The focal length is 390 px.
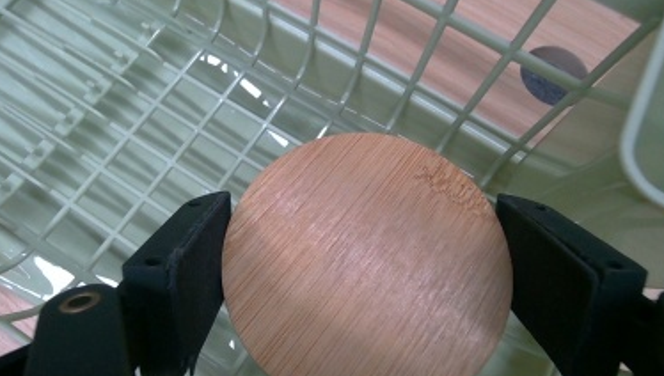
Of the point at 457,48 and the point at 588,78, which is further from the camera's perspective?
the point at 457,48

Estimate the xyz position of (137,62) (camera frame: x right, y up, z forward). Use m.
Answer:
(-0.117, 0.075, 0.230)

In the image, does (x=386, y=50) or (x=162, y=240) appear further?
(x=386, y=50)

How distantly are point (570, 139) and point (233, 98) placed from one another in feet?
0.57

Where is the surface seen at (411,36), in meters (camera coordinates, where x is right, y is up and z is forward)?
(0.056, 0.107, 0.272)

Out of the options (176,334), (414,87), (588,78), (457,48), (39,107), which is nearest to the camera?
(176,334)

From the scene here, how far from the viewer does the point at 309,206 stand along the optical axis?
3.28 inches

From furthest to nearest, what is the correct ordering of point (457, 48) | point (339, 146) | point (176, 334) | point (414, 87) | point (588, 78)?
point (457, 48) > point (414, 87) > point (588, 78) > point (339, 146) > point (176, 334)

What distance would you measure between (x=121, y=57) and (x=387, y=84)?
16.0cm

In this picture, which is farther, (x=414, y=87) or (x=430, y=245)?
(x=414, y=87)

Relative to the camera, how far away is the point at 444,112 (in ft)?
0.68

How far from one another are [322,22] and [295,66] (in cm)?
6.0

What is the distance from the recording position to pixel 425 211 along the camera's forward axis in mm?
85

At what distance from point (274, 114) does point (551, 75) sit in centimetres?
14.3

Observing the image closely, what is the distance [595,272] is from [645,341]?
13mm

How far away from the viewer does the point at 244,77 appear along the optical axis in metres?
0.23

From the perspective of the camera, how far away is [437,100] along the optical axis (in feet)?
0.64

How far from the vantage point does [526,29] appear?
0.14 metres

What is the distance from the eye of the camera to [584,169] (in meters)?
0.11

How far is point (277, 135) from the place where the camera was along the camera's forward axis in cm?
22.7

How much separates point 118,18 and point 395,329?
0.26 meters

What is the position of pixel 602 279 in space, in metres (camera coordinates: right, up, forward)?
(0.044, -0.015, 0.062)

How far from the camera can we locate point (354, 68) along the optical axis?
0.21 metres
